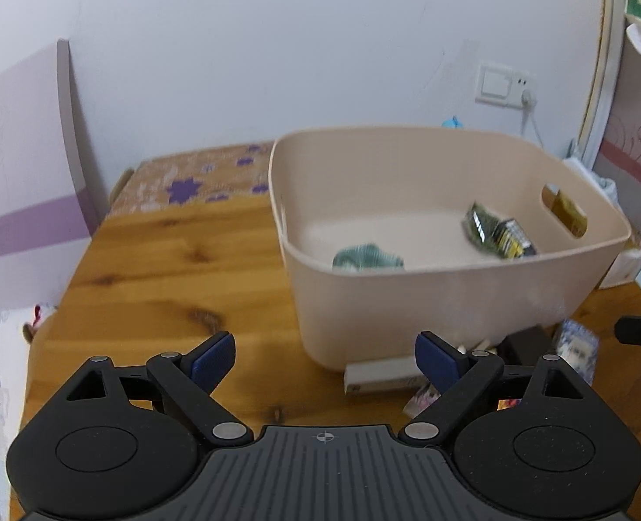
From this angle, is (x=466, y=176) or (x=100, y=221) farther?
(x=100, y=221)

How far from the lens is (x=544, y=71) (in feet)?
1.710

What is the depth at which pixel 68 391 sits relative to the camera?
0.065 m

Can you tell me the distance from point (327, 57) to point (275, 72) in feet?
0.308

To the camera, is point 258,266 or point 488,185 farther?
point 488,185

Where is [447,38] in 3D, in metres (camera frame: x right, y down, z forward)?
(0.239, -0.421, 0.477)

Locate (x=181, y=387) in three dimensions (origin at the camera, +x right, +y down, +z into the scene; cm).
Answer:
(-3.7, 3.4, 7.7)

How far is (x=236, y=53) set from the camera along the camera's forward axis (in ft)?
1.507

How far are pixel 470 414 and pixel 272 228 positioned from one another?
0.330 metres

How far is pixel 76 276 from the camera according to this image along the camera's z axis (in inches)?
12.42

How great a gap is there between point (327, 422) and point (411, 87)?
582 mm

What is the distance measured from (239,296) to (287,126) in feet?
1.281

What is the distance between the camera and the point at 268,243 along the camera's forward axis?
1.165 ft

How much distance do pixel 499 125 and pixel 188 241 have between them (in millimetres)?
676

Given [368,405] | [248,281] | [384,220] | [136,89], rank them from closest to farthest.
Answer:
[368,405] → [248,281] → [384,220] → [136,89]

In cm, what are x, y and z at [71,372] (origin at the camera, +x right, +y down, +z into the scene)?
(-23.2, 10.4, 22.3)

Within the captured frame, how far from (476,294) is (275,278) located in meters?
0.196

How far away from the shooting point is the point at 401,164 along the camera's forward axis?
33.0 cm

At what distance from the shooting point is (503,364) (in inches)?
3.42

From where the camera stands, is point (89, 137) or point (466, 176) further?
point (89, 137)

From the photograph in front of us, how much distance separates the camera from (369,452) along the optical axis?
55 mm

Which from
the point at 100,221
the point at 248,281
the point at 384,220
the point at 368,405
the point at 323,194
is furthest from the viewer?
the point at 100,221

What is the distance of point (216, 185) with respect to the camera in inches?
18.03
